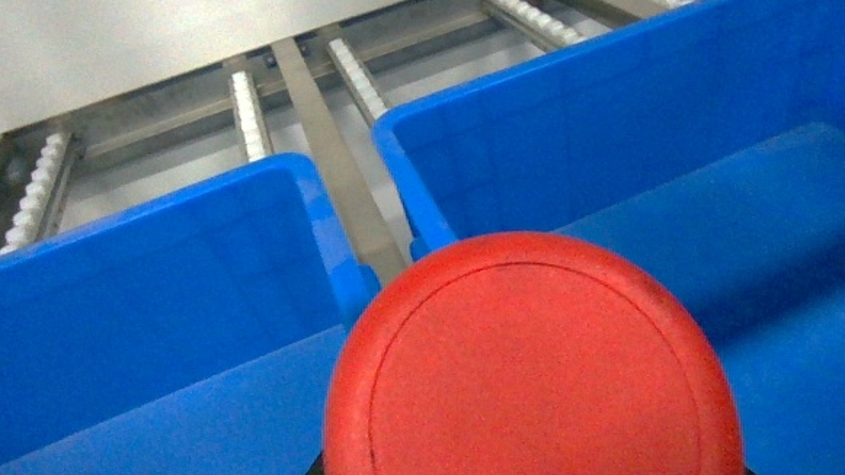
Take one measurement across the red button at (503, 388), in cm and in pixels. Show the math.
Physical size ≈ 4.8 cm
Endpoints: (330, 388), (729, 388)
Size in pixels = 729 - 330 = 399 px
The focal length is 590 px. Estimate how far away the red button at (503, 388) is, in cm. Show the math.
Depth = focal length * physical size / size in pixels = 590 * 4.8 / 399 = 7.1 cm
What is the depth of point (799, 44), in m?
0.482
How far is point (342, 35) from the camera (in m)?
0.984
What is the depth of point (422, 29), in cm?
102.3
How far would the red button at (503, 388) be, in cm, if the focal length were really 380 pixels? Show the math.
Depth = focal length * physical size / size in pixels = 380 * 4.8 / 399 = 4.6 cm
